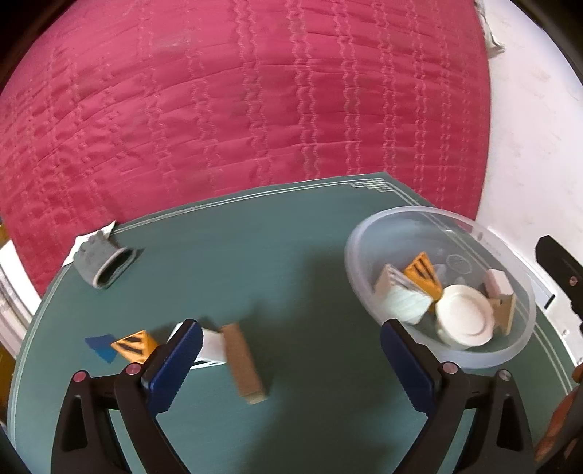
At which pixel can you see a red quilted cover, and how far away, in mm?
(236, 109), 346 mm

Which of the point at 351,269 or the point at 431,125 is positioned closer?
the point at 351,269

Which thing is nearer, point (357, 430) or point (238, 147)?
point (357, 430)

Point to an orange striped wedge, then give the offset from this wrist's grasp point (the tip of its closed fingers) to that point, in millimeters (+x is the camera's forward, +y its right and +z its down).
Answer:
[135,345], offset (10, -130, 39)

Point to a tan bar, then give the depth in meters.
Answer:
[242, 362], 0.136 meters

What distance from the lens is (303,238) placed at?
288mm

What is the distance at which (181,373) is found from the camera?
0.253ft

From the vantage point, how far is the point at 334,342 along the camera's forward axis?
0.561 feet

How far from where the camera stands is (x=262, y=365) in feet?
0.524

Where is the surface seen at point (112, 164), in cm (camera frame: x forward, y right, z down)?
(32.5, -37.7, -19.0)

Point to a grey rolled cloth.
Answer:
(102, 263)

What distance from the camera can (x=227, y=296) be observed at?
21.9cm

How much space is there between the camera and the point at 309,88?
0.344m

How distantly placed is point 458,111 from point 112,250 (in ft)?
2.840

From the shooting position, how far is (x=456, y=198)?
561 millimetres

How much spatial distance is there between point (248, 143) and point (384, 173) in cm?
30.3

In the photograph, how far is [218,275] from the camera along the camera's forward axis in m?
0.246

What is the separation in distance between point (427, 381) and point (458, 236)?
27.2 cm

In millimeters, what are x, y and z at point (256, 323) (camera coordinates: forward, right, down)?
(192, -32, 60)

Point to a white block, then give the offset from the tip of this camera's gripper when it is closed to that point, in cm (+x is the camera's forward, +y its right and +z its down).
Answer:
(211, 346), offset (3.3, -6.6, 3.9)

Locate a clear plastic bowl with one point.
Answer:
(517, 350)

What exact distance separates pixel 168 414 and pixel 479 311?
274 mm

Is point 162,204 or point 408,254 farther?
point 162,204
